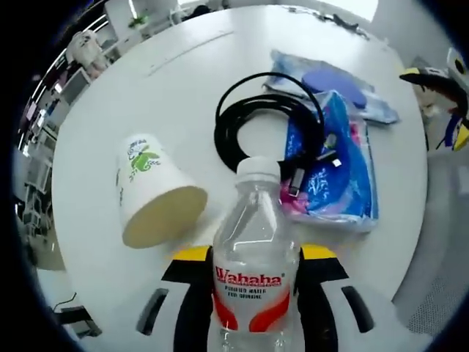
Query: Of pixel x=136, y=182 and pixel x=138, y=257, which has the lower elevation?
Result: pixel x=138, y=257
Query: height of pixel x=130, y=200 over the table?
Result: 0.065 m
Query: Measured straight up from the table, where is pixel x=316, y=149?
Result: 0.018 m
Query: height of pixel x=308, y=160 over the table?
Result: 0.018 m
